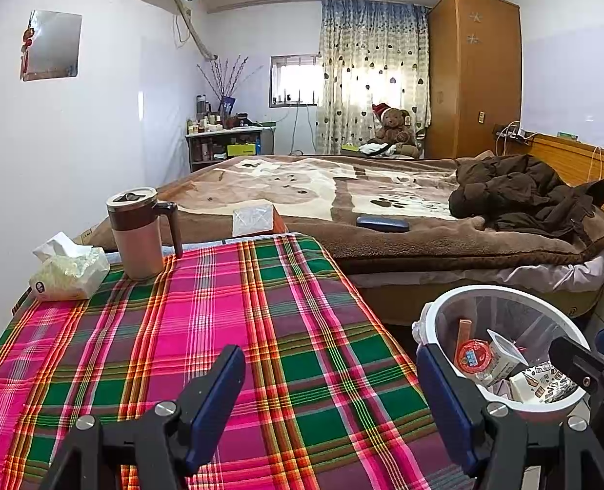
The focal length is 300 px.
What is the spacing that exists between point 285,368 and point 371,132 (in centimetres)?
264.3

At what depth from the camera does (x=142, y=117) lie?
1738 mm

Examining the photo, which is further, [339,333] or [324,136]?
[324,136]

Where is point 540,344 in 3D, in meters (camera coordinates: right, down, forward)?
(0.355, 0.142, 0.327)

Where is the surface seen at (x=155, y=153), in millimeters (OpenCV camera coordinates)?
(-1083, -690, 1966)

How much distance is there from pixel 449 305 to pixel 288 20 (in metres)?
2.94

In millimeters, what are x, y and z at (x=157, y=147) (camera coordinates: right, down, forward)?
(-1078, -734, 1977)

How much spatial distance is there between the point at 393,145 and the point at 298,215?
6.157 feet

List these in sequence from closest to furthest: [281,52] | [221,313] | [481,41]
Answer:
[221,313] < [481,41] < [281,52]

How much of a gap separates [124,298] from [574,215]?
1.18 m

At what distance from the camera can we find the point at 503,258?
0.65m

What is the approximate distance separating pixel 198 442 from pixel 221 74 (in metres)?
3.07

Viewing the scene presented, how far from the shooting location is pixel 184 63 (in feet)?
6.93

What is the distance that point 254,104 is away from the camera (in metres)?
2.62

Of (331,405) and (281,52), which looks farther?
(281,52)

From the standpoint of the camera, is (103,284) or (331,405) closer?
(331,405)

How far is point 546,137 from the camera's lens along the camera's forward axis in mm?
1273

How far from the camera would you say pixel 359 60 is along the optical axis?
7.604 ft

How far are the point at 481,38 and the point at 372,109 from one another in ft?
3.95

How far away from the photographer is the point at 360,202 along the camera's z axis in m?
1.02

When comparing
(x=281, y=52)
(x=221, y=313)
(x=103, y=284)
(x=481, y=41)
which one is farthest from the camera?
(x=281, y=52)

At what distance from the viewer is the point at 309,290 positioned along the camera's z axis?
40.4 cm

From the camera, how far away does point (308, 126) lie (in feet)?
8.73
